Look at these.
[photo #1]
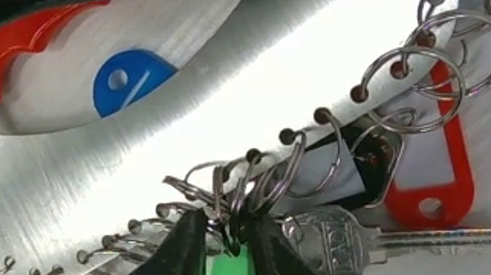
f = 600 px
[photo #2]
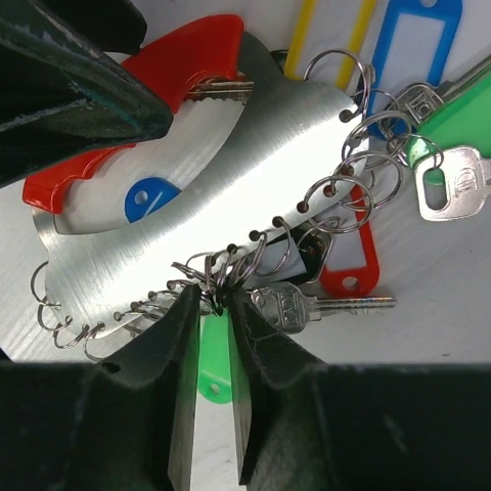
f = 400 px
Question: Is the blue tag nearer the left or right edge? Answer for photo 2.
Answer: left

